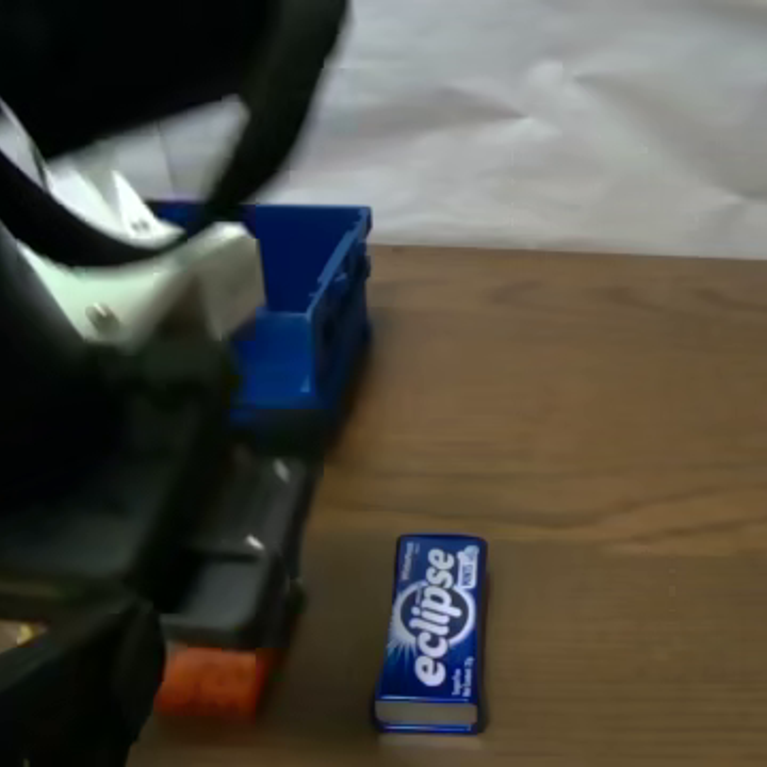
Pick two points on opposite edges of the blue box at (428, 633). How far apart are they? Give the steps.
Physical span ~ 3.5 cm
Opposite edges: (387, 633), (481, 635)
Span in pixels = sqrt((481 - 387)**2 + (635 - 633)**2) = 94 px
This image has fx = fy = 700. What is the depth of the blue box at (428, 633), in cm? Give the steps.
Depth = focal length * physical span / span in pixels = 700 * 3.5 / 94 = 26.1 cm
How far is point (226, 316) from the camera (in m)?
0.22
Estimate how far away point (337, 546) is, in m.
0.32
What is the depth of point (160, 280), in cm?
18.8
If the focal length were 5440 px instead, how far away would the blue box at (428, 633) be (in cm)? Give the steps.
Depth = focal length * physical span / span in pixels = 5440 * 3.5 / 94 = 202.6 cm
